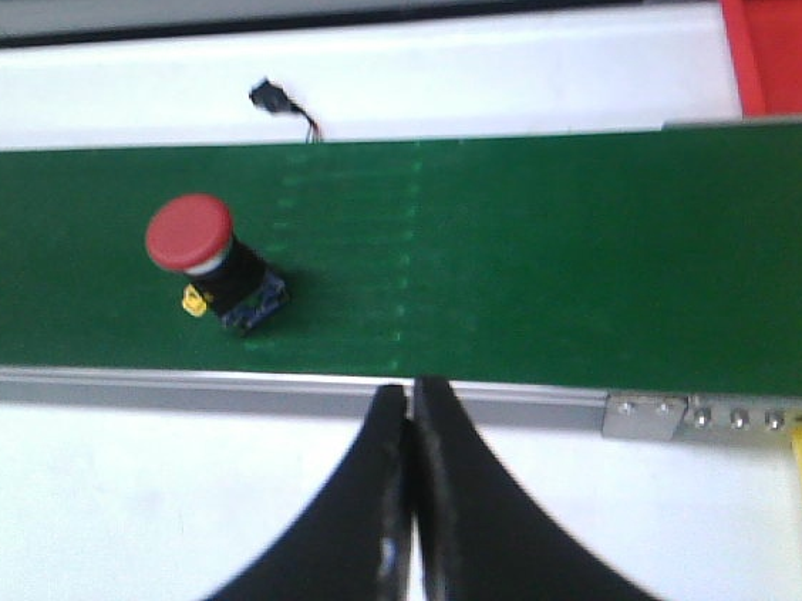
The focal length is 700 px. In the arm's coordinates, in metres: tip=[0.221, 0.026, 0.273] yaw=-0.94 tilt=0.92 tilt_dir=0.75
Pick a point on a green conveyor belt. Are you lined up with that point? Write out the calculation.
Green conveyor belt: at (674, 260)
Spot straight below the gripper: (499, 578)
Gap right in the picture ≈ 0.093 m
Gap up in the picture ≈ 0.133 m
Picture right, in the arm's axes = (cos(yaw), sin(yaw)) = (cos(-0.94), sin(-0.94)) = (0.590, -0.808)
Picture up, in the arm's axes = (-sin(yaw), cos(yaw)) = (0.808, 0.590)
Move = gap right × picture right + gap up × picture up = 0.093 × (0.590, -0.808) + 0.133 × (0.808, 0.590) = (0.162, 0.003) m
New position = tip + move = (0.221, 0.026) + (0.162, 0.003) = (0.383, 0.029) m
Length of the move = √(0.162² + 0.003²) = 0.162 m
Lined up (within 0.02 m)? 0.162 ≥ 0.02, so no
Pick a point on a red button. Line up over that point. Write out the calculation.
Red button: at (191, 230)
Spot straight below the gripper: (499, 578)
Gap right in the picture ≈ -0.119 m
Gap up in the picture ≈ 0.134 m
Picture right, in the arm's axes = (cos(yaw), sin(yaw)) = (cos(-0.94), sin(-0.94)) = (0.590, -0.808)
Picture up, in the arm's axes = (-sin(yaw), cos(yaw)) = (0.808, 0.590)
Move = gap right × picture right + gap up × picture up = -0.119 × (0.590, -0.808) + 0.134 × (0.808, 0.590) = (0.038, 0.175) m
New position = tip + move = (0.221, 0.026) + (0.038, 0.175) = (0.259, 0.201) m
Length of the move = √(0.038² + 0.175²) = 0.179 m
Lined up before moving (within 0.02 m)? 0.179 ≥ 0.02, so no
